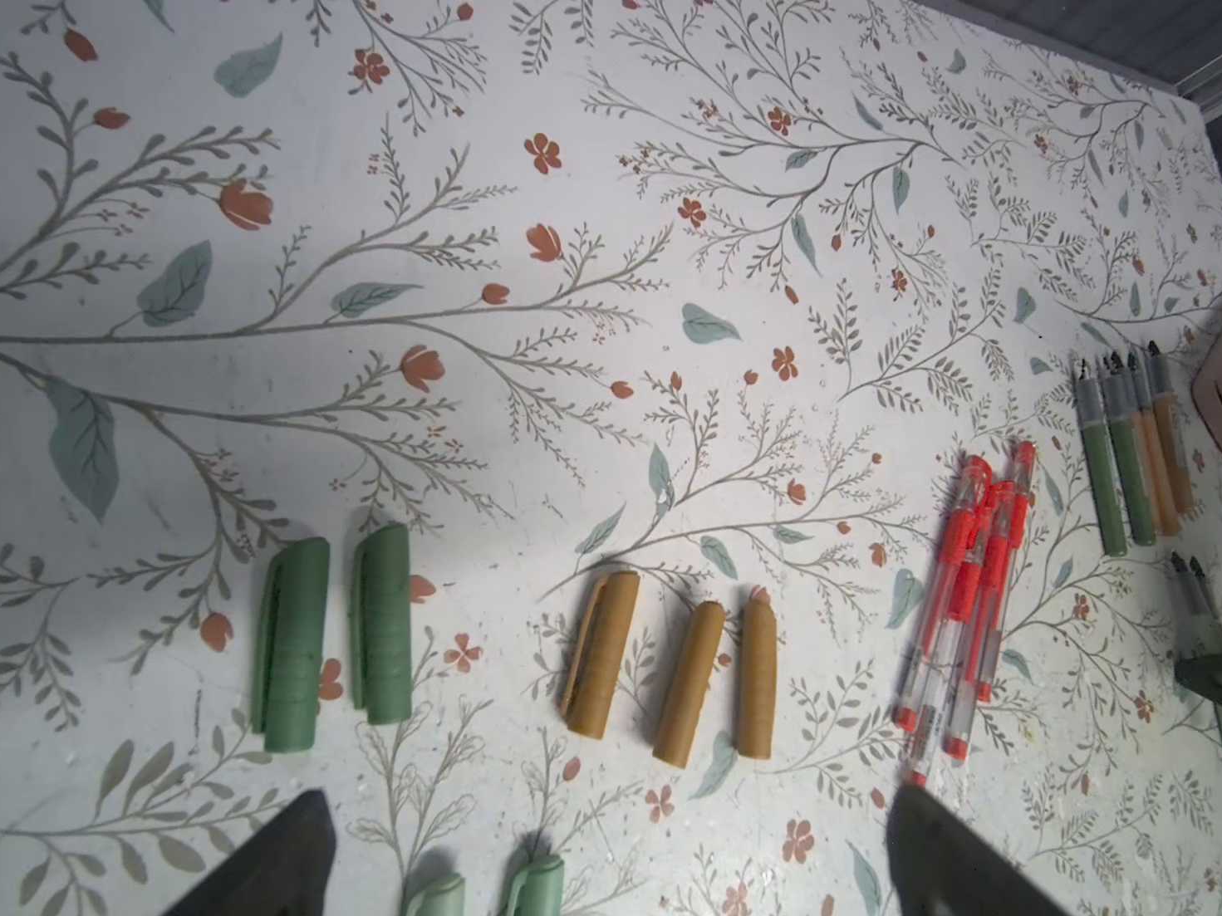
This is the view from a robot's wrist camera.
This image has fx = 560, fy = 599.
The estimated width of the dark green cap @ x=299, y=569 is 2 centimetres.
